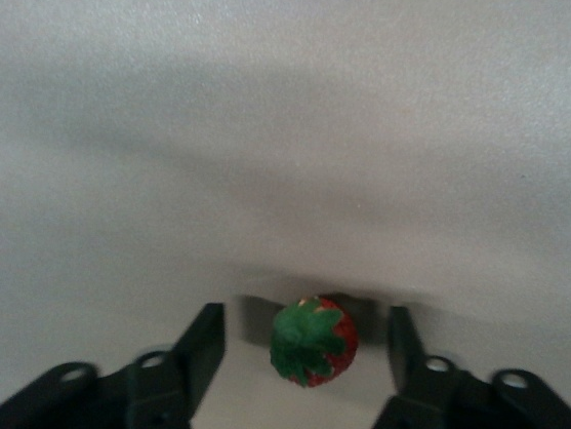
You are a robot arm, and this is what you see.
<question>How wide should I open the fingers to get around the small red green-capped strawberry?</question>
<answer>Approximately 0.032 m.</answer>
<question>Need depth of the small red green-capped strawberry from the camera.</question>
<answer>Approximately 0.136 m.</answer>
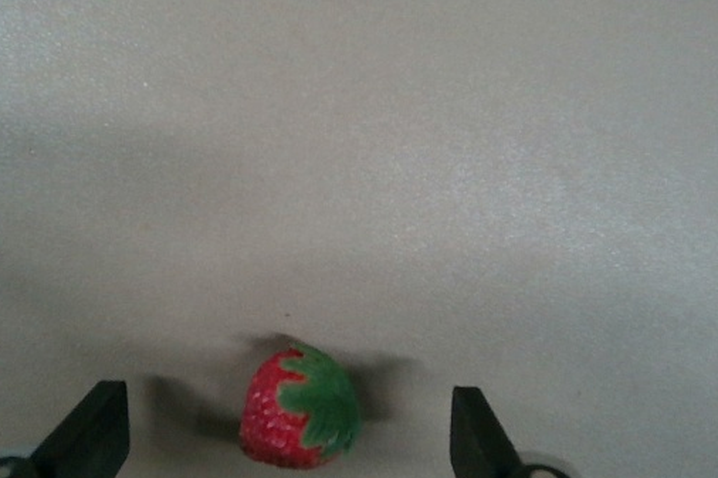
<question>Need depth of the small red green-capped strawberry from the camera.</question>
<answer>Approximately 0.143 m.</answer>
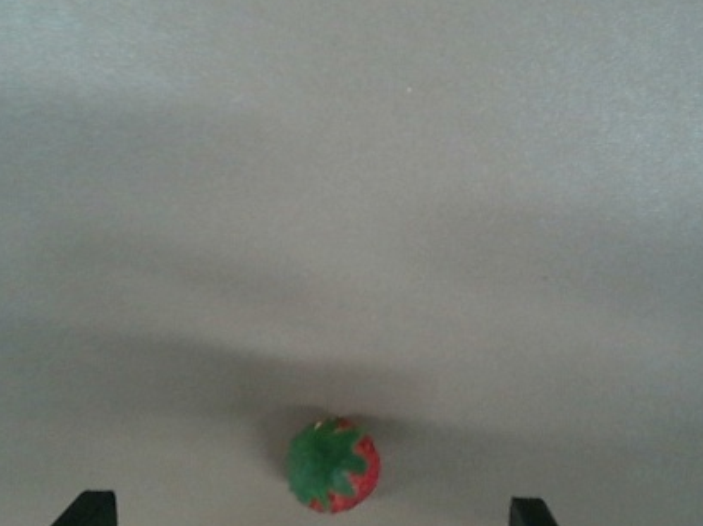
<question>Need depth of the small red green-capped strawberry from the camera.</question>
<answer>Approximately 0.213 m.</answer>
